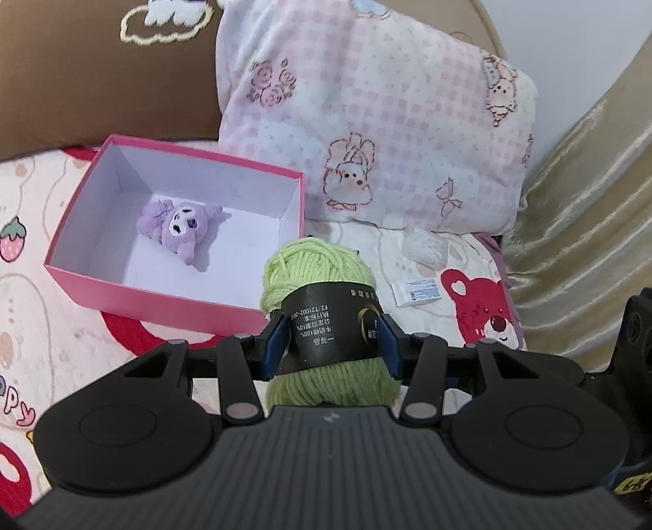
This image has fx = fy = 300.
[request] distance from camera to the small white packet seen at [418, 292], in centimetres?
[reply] Somewhere near 49.2 cm.
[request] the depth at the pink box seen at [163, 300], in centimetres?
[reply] The depth is 26.4 cm.
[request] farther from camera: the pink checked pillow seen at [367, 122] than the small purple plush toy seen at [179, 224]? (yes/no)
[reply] Yes.
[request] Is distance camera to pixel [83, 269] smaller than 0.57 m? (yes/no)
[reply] Yes.
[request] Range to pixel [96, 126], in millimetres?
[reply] I'd estimate 368 mm.
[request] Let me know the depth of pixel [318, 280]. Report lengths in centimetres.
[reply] Approximately 16.4 cm.
